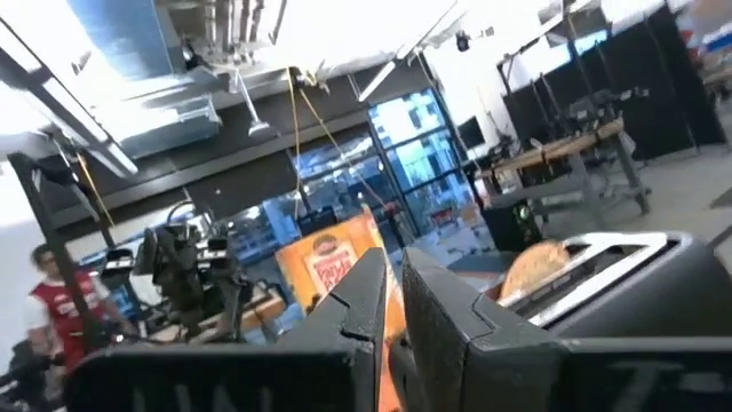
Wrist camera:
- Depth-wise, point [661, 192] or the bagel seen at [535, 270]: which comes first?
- The bagel seen at [535, 270].
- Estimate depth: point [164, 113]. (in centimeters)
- ~315.2 centimeters.
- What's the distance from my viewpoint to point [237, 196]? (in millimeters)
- ~3622 millimeters.
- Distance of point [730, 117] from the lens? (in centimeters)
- ~378.5 centimeters.
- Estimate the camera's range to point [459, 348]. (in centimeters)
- ~6.4 centimeters.
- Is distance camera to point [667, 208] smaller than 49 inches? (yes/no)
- No.
